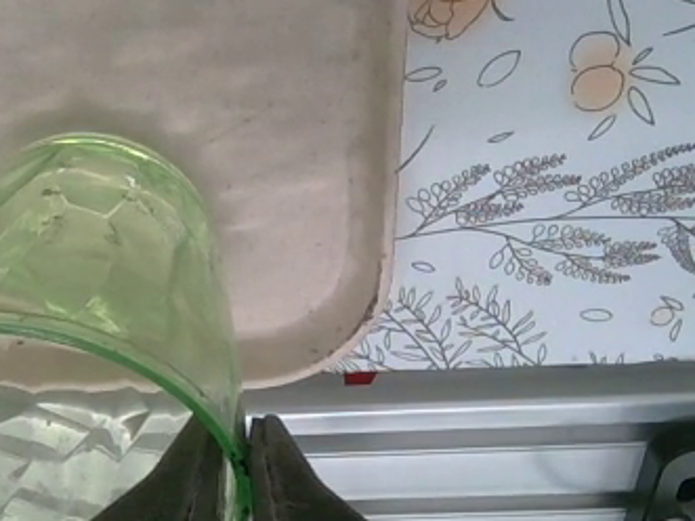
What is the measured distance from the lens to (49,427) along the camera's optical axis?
0.16 metres

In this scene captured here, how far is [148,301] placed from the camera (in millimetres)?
134

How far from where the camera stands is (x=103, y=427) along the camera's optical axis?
169mm

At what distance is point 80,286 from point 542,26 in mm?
105

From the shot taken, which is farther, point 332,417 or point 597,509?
point 597,509

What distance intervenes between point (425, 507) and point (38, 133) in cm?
16.2

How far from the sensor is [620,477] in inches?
9.98

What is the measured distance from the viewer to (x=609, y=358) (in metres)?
0.22

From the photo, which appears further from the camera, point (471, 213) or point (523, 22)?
point (471, 213)

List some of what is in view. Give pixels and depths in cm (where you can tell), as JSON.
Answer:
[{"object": "metal rail", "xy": [517, 433], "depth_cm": 24.1}, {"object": "ribbed green glass", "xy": [34, 328]}]

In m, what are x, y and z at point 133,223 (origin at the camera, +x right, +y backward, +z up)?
(-0.041, -0.154, 0.007)

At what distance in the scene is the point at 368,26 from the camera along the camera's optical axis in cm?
16.6

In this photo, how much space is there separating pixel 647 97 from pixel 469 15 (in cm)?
4.3

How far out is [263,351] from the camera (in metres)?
0.21

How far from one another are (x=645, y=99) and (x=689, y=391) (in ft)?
0.30

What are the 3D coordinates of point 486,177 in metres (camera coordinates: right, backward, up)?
(0.030, -0.191, 0.018)

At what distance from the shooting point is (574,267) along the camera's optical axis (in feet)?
0.68
